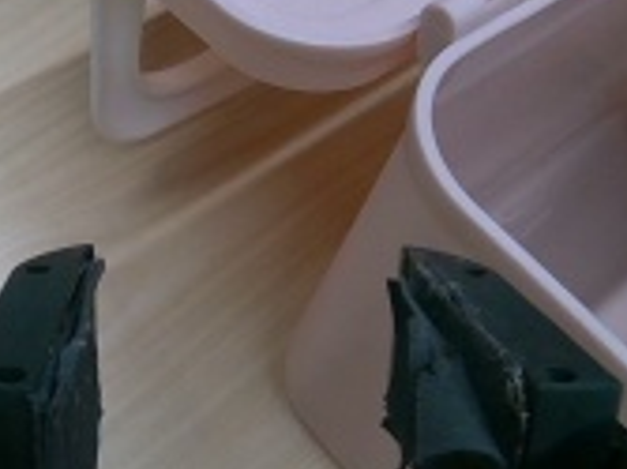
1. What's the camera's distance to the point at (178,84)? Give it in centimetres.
25.4 centimetres
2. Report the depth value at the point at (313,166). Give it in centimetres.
29.7 centimetres
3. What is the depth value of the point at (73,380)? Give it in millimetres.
80 millimetres
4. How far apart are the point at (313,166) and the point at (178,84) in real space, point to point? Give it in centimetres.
6.4 centimetres
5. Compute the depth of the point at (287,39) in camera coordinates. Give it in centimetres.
16.0 centimetres
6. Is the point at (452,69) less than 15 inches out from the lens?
yes
